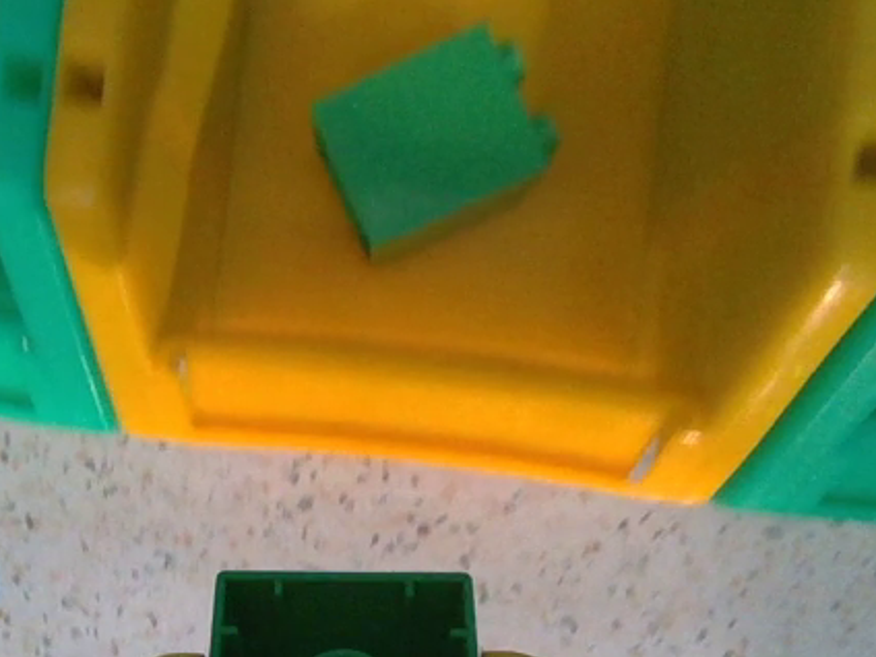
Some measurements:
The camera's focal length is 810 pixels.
Can you estimate how wide the green lego brick at pixel 432,139 actually is?
A) 2.1 centimetres B) 0.6 centimetres C) 3.9 centimetres D) 1.2 centimetres
Answer: C
What depth would a depth sensor at the camera report for the green lego brick at pixel 432,139?
A) 4.6 centimetres B) 15.7 centimetres C) 29.1 centimetres D) 8.5 centimetres
Answer: B
